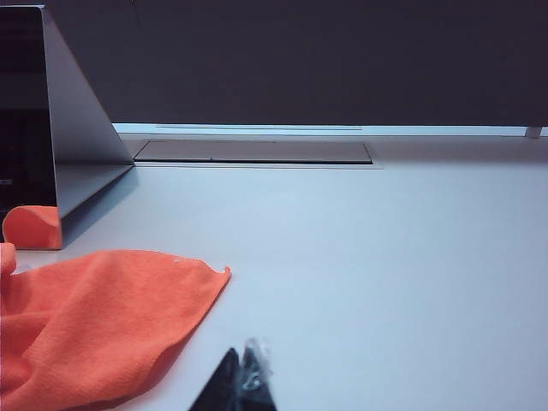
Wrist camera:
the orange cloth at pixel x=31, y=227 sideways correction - 0.245 m left
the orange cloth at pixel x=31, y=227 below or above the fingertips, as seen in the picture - above
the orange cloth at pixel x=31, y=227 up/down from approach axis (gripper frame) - 0.143 m down
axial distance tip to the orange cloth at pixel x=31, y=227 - 0.255 m
